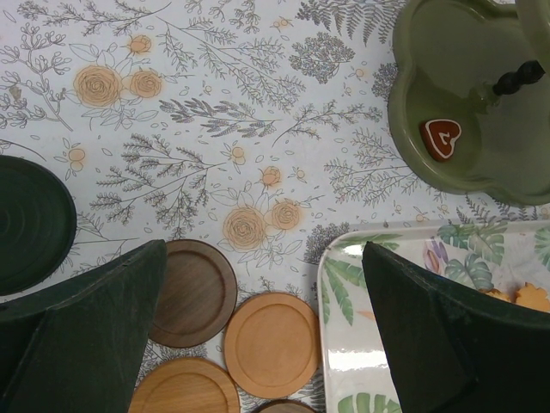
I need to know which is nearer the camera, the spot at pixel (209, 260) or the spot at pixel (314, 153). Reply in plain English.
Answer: Looks like the spot at pixel (209, 260).
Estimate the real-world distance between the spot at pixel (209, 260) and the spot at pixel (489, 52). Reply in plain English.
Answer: Roughly 0.413 m in a straight line.
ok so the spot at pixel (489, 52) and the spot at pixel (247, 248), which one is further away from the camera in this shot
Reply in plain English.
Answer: The spot at pixel (489, 52) sits farther back.
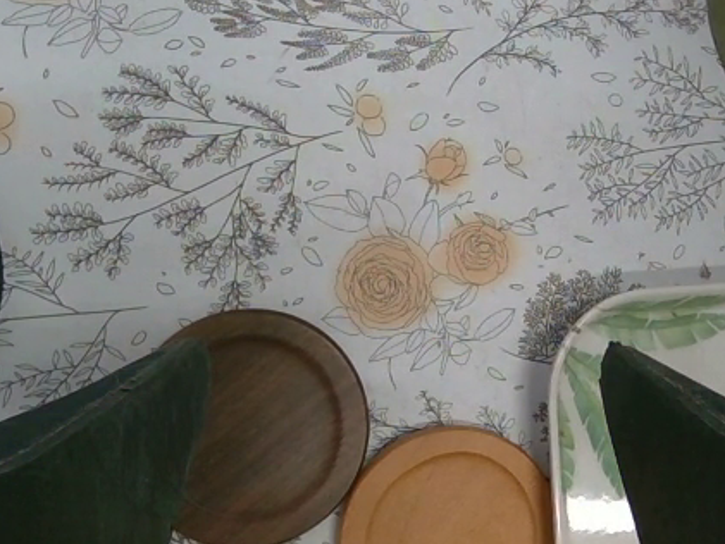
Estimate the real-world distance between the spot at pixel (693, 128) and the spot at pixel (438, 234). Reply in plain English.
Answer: Roughly 0.129 m in a straight line.
